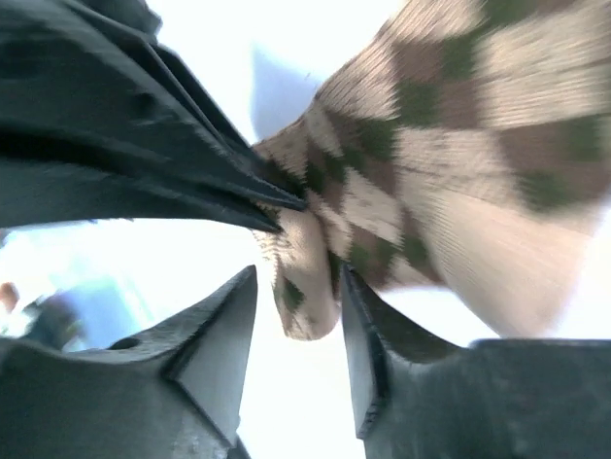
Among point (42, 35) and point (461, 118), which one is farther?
point (461, 118)

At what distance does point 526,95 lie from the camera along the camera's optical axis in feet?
0.321

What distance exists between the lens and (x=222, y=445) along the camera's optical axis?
0.094m

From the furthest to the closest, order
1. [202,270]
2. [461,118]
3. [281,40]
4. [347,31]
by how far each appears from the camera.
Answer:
[202,270], [281,40], [347,31], [461,118]

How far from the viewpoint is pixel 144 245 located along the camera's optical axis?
31.9 centimetres

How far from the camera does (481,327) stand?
0.138 metres

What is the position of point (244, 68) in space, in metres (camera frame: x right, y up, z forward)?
(-0.028, 0.073, 0.172)

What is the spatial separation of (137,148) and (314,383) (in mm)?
175

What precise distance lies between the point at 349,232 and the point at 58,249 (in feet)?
1.684

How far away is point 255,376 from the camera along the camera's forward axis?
0.885 feet

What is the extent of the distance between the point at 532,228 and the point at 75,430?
0.111m

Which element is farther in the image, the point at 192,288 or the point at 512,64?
the point at 192,288

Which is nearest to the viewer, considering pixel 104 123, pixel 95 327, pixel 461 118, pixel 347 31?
pixel 104 123

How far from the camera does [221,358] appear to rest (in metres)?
0.093

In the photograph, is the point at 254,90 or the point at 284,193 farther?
the point at 254,90

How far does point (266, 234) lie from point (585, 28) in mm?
125

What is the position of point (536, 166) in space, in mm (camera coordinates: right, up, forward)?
(62, 17, 100)

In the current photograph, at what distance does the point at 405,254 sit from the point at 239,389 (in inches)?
2.97

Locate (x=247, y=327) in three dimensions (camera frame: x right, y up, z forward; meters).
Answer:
(-0.019, -0.032, 0.124)

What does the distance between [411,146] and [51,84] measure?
9.5 cm

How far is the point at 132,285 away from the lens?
37.2 cm

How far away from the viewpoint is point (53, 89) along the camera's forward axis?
72mm

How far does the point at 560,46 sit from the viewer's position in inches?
3.58
